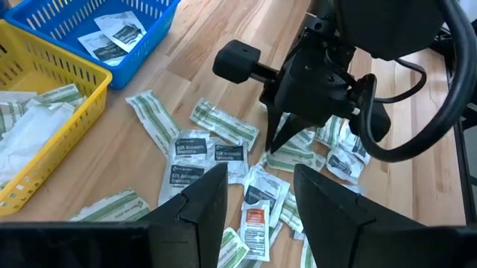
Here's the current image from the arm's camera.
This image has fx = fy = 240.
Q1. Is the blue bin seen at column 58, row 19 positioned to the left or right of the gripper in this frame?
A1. Left

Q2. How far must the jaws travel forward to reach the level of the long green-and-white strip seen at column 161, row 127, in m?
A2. Approximately 0.166 m

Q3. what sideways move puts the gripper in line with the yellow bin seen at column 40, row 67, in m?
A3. Left by 0.221 m

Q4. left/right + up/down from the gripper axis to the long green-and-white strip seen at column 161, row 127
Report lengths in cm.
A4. Left by 10.1 cm; down by 3.0 cm

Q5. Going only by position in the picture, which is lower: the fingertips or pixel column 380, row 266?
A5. Pixel column 380, row 266

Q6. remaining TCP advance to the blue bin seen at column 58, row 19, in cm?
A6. Approximately 19.9 cm

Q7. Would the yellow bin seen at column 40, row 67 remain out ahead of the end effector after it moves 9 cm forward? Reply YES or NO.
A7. YES

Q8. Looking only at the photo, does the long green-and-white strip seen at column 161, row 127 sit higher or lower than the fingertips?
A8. Higher

